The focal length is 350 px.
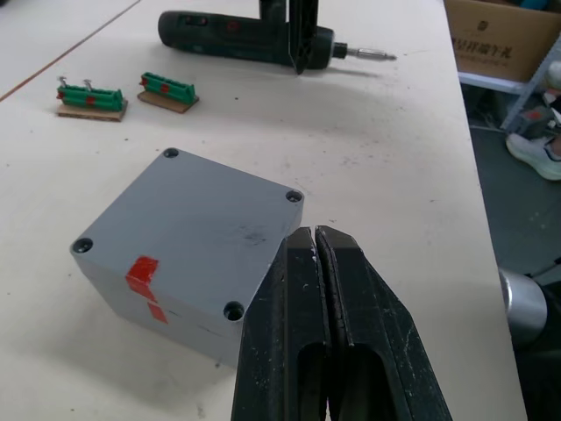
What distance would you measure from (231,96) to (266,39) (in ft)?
0.22

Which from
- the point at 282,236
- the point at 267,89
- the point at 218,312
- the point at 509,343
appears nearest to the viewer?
the point at 218,312

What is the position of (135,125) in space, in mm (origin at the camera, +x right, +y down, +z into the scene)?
(-112, -64, 264)

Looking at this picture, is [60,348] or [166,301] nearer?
[166,301]

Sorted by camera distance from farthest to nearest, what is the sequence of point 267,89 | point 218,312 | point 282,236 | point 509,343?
point 267,89 → point 509,343 → point 282,236 → point 218,312

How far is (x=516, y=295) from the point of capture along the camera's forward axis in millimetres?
306

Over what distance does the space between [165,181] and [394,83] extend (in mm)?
274

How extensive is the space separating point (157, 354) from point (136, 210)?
68 mm

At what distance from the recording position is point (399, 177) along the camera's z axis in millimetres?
254

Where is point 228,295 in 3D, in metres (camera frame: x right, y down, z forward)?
(-0.019, 0.031, 0.125)

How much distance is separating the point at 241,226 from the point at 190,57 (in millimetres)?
259

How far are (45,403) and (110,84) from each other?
0.818 feet

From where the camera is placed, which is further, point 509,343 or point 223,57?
point 223,57

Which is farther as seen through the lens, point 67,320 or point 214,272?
point 67,320

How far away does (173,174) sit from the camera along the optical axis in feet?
0.54

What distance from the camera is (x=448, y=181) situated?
25.6cm

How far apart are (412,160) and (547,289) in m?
0.20

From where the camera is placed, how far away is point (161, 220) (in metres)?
0.14

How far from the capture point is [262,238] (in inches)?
5.63

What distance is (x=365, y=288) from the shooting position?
0.07m

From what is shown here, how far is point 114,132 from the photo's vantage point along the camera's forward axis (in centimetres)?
25.7

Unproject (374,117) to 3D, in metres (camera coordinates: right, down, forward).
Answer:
(0.083, -0.080, 0.302)

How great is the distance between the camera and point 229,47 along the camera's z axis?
32.6 cm
